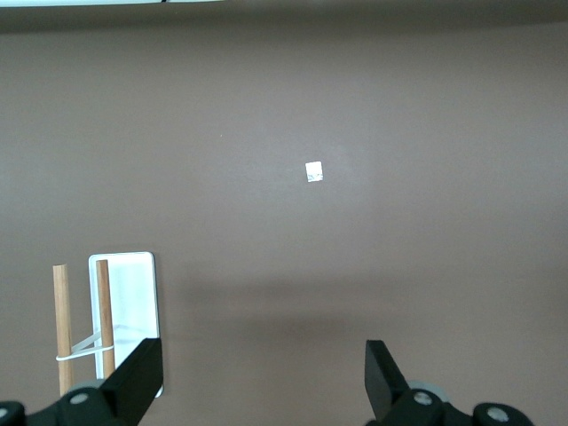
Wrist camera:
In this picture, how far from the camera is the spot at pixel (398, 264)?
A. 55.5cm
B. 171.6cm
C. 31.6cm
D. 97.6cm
A

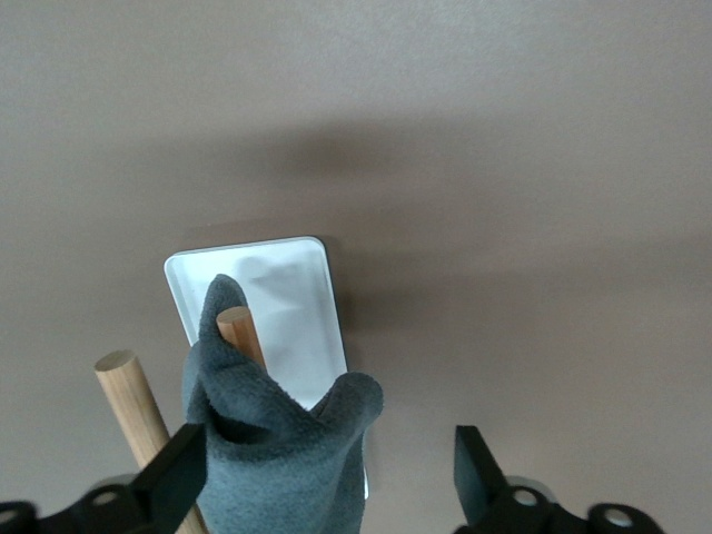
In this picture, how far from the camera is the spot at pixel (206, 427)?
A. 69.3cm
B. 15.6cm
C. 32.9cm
B

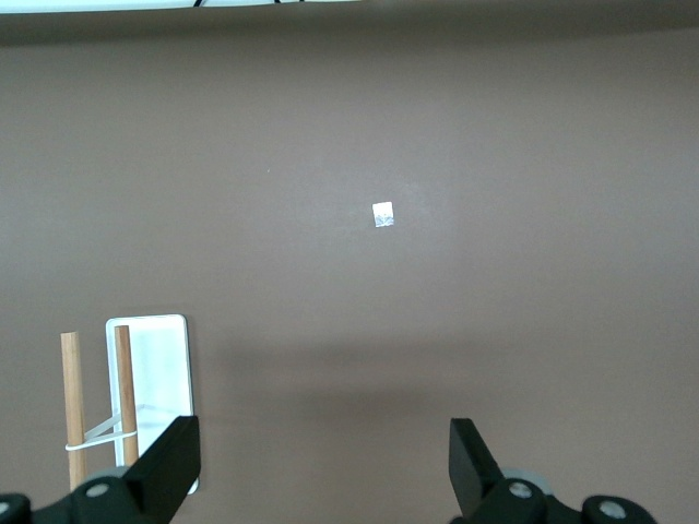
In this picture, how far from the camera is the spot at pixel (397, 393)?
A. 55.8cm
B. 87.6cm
A

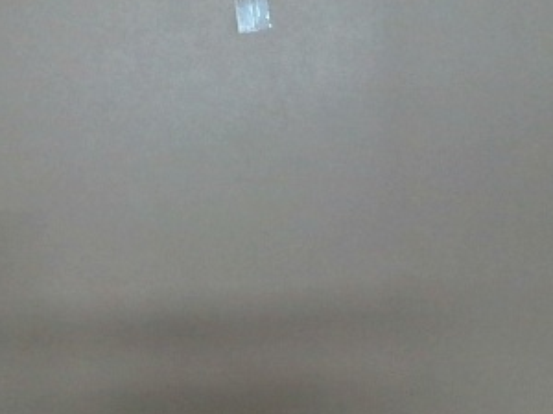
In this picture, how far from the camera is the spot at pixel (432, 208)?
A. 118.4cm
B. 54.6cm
B

